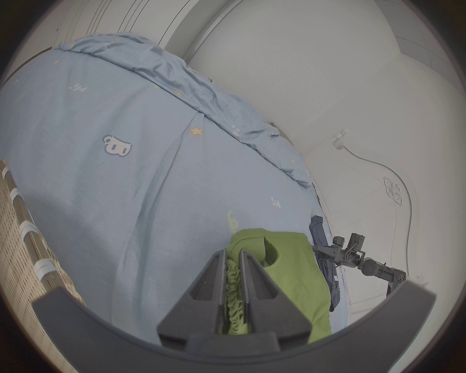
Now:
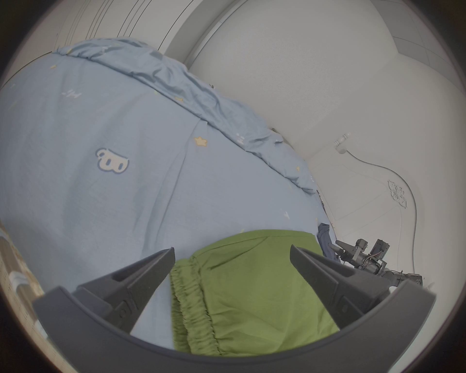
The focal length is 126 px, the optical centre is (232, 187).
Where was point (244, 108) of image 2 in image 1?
[241, 102]
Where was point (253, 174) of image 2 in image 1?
[246, 163]
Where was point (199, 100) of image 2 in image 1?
[197, 94]
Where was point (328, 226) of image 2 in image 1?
[321, 218]
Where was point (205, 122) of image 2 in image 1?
[202, 115]
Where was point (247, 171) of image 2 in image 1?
[241, 161]
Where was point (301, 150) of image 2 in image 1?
[299, 145]
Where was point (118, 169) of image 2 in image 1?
[122, 153]
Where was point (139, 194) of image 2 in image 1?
[141, 174]
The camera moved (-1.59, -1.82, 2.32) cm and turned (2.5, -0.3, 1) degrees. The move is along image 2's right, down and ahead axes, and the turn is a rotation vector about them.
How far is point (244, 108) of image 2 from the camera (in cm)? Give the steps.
Match in image 1: (241, 102)
Lens distortion: too large to triangulate
Depth ≈ 54.2 cm
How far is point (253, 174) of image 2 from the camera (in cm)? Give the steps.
Match in image 1: (246, 163)
Lens distortion: small
Without the rotation = (246, 163) rotated by (-2.5, 0.3, -1) degrees = (246, 168)
Shift in x = 246 - 253 = -7 px, too small to triangulate
Depth ≈ 35.6 cm
